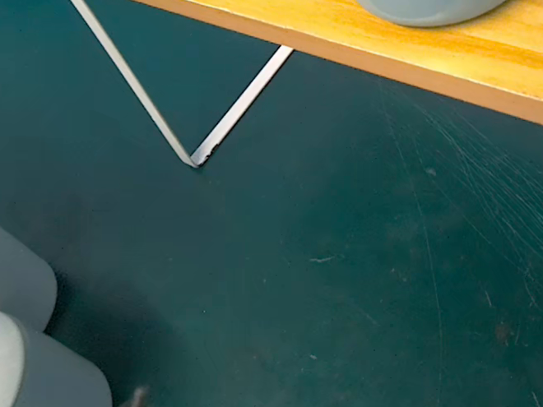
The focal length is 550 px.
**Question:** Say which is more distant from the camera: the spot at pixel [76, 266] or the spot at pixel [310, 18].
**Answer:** spot at pixel [76, 266]

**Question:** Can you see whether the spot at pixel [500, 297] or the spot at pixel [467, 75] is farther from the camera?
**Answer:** spot at pixel [500, 297]

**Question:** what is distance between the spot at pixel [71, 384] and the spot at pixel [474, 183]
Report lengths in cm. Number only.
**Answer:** 24.5

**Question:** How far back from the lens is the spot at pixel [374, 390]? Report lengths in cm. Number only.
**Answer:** 29.9

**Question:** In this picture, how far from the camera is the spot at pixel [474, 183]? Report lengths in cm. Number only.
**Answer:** 33.6

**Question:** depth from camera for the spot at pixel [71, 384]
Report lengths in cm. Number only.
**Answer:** 31.8

